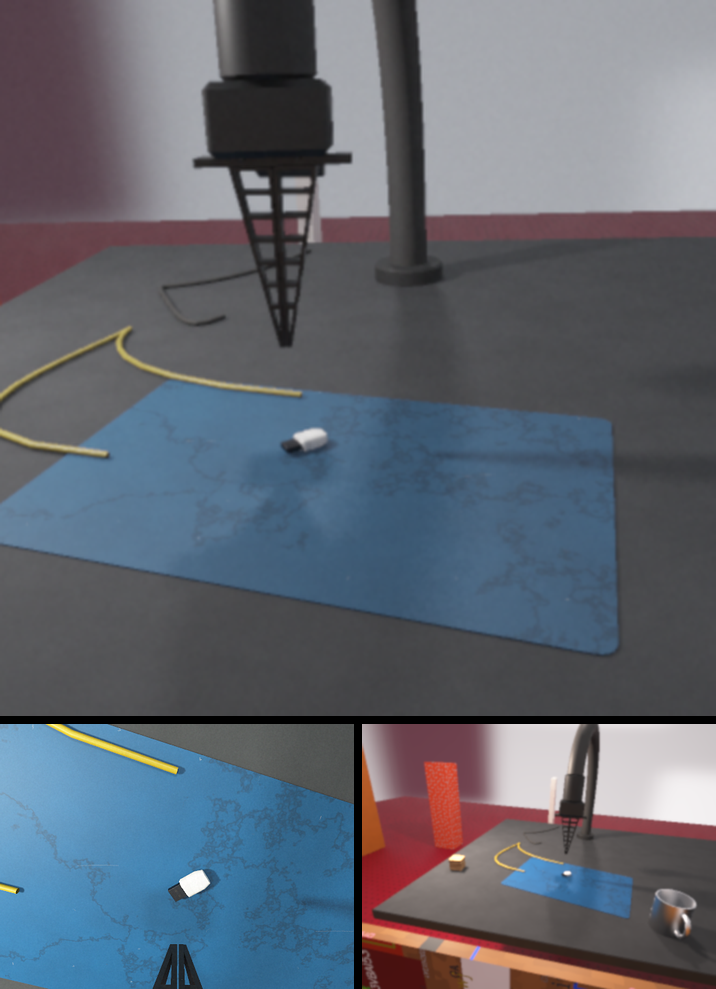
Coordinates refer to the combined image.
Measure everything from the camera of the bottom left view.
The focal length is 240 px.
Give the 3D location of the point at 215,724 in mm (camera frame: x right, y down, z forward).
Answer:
(26, -88, 162)

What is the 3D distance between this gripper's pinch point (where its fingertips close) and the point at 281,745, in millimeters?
147

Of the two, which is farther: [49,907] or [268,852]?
[49,907]

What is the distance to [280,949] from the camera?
223 millimetres

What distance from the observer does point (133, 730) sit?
0.540 feet

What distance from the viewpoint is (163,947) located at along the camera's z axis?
0.736 feet

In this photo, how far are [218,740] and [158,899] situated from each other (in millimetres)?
130

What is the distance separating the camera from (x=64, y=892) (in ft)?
0.679

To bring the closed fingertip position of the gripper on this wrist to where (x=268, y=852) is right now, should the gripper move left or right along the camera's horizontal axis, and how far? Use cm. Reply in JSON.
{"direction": "right", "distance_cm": 7.1}

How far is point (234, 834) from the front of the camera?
0.187m

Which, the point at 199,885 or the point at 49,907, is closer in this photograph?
the point at 199,885

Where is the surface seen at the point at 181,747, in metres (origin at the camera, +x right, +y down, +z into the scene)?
(0.003, -0.075, 0.168)

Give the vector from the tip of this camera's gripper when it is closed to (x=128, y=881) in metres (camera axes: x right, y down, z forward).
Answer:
(-0.041, -0.027, 0.075)

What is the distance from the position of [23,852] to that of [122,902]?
0.289 feet

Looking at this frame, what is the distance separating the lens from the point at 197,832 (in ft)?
0.613

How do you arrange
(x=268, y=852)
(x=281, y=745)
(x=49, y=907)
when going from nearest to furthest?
(x=281, y=745) < (x=268, y=852) < (x=49, y=907)

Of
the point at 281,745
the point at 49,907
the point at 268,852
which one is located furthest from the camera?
the point at 49,907

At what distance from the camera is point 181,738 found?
16.6 centimetres

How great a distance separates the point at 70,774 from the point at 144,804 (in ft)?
0.183

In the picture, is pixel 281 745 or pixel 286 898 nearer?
pixel 281 745

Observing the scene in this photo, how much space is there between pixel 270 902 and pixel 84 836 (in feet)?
0.527

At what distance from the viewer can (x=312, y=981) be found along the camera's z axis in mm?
235

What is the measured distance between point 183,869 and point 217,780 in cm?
7.2

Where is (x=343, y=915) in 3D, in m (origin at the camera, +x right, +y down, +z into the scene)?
(0.142, 0.050, 0.209)

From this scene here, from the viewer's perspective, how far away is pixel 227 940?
22.0cm
